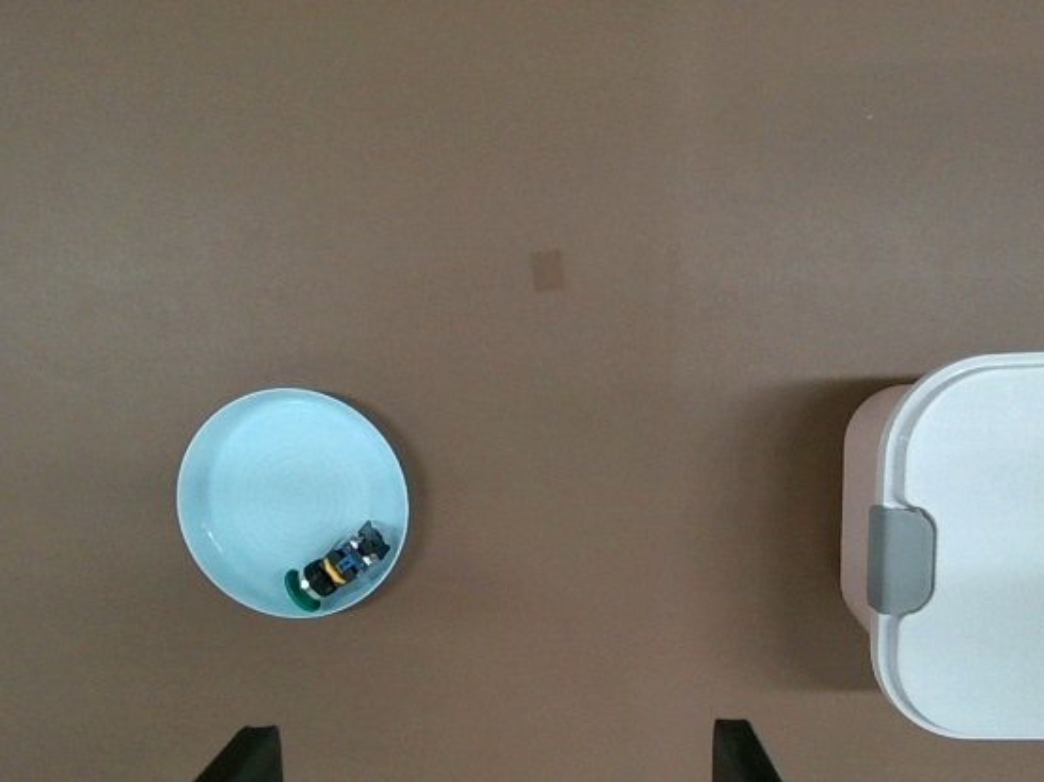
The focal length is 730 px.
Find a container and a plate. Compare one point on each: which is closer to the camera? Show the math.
Container: at (992, 541), depth ≈ 42.7 cm
Plate: at (285, 472), depth ≈ 58.5 cm
Compare the depths: 42.7 < 58.5
Closer: container
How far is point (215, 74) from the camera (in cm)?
54.7
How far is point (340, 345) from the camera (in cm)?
57.3
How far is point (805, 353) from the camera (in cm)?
56.5
